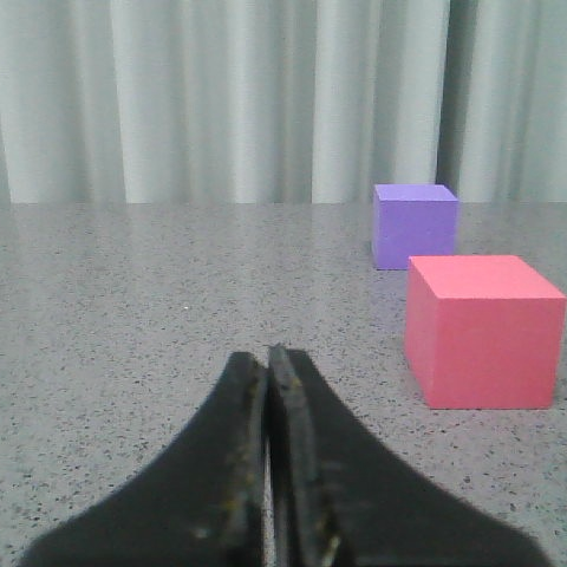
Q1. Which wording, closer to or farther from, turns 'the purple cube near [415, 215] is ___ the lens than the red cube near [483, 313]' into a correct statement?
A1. Farther from.

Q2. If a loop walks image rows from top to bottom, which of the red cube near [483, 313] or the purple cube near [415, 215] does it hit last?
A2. The red cube.

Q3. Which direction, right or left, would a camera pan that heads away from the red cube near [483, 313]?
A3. Left.

